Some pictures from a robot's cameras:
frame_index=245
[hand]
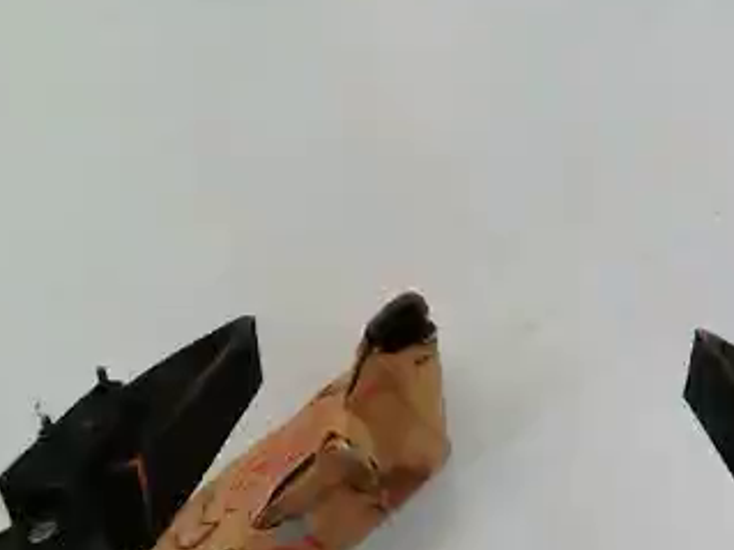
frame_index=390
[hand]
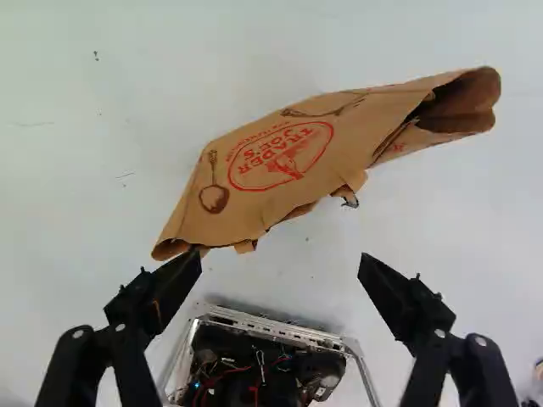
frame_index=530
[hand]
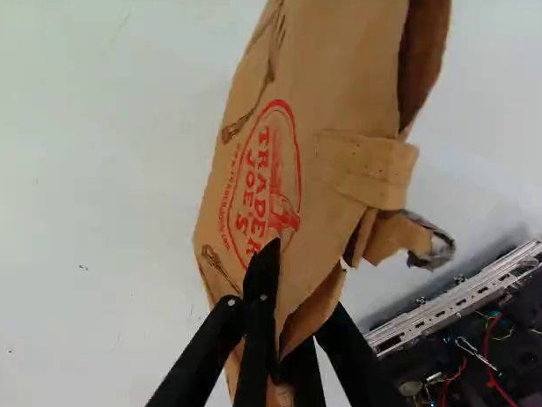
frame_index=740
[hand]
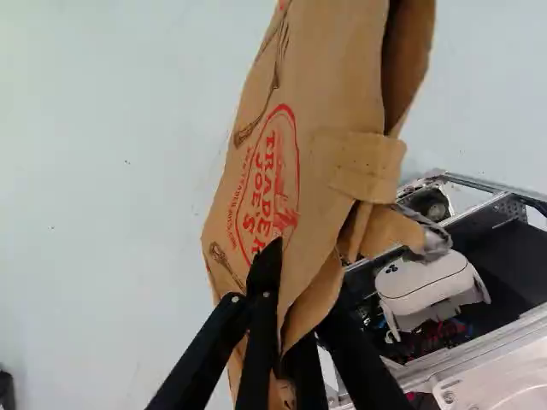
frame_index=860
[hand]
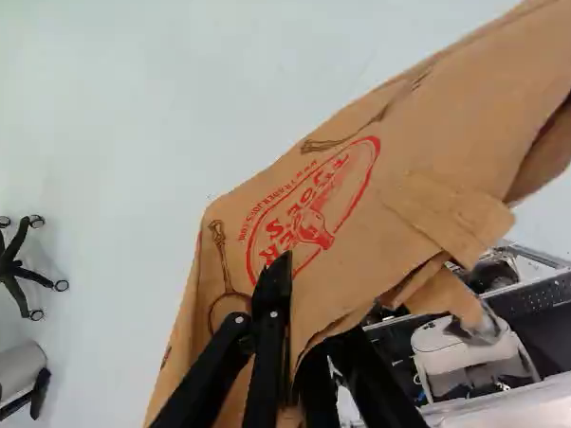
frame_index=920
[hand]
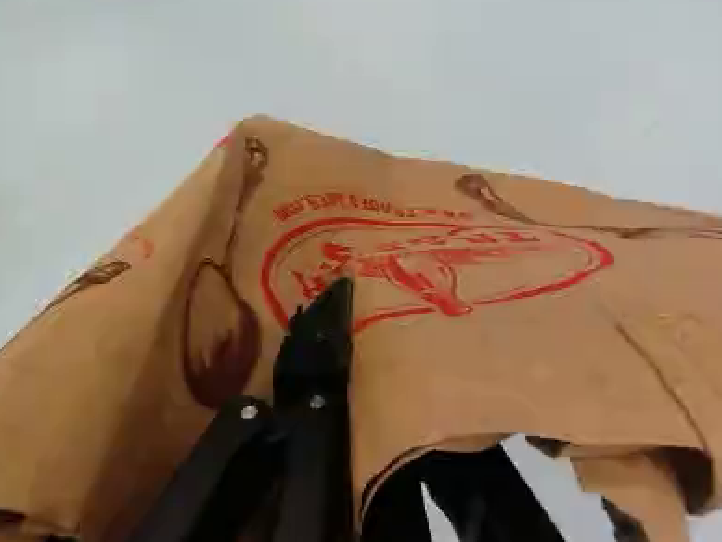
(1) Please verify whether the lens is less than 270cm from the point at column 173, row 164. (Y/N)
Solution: Y
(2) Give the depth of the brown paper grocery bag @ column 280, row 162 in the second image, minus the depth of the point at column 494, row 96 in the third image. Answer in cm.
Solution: -7.4cm
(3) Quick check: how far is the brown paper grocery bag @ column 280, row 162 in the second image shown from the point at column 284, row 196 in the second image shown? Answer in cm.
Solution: 8.3cm
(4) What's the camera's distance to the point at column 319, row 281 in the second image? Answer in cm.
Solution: 66.6cm
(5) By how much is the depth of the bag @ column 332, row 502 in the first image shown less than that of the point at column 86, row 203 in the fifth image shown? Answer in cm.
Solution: 56.4cm
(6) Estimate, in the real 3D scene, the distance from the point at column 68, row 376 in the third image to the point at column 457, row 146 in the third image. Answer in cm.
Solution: 124.2cm
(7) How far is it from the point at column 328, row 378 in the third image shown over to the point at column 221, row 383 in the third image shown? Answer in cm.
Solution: 34.4cm
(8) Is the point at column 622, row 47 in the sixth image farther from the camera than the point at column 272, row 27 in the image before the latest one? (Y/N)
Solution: Y
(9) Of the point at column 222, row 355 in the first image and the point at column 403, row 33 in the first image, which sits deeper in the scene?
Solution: the point at column 403, row 33 in the first image
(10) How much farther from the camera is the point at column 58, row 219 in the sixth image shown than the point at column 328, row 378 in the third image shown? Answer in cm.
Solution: 73.3cm
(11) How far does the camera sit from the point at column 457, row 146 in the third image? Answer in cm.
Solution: 40.4cm
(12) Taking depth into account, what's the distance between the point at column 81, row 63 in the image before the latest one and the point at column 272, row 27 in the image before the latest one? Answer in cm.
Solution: 101.8cm
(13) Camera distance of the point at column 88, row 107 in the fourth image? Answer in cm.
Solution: 66.5cm
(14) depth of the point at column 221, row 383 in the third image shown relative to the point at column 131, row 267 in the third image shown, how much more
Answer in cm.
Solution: 14.6cm
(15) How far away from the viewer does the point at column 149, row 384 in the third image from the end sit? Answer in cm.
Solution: 116.6cm
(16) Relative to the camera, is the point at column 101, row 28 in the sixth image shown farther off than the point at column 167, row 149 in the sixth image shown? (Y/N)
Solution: Y
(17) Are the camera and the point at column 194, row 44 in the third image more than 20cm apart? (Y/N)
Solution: Y
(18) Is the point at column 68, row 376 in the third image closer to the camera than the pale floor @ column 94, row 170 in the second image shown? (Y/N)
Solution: N
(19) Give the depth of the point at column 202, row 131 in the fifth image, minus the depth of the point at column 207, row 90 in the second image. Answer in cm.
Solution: 51.7cm
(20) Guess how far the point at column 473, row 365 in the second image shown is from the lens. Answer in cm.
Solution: 9.3cm
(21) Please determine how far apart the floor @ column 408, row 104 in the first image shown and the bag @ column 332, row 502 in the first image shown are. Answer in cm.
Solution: 70.6cm
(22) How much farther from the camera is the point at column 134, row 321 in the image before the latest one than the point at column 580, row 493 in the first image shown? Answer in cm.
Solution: 41.4cm
